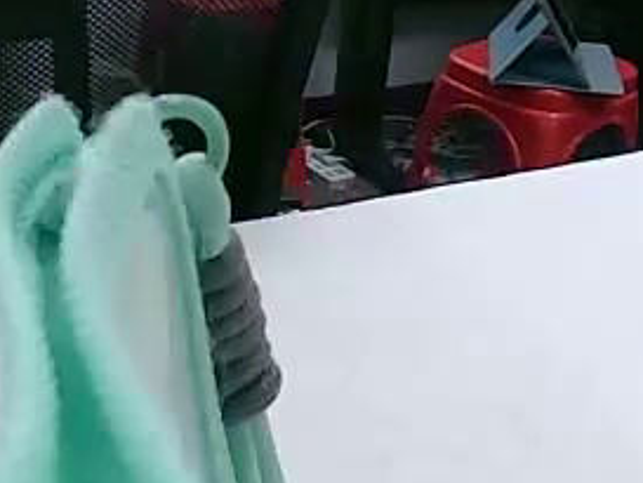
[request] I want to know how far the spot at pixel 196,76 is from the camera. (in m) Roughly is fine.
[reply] 0.70
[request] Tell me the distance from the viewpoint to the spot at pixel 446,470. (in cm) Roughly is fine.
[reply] 40
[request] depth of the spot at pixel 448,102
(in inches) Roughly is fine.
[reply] 75
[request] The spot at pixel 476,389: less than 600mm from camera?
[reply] Yes
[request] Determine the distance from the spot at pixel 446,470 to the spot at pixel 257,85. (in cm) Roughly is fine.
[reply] 39
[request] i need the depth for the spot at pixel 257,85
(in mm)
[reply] 736
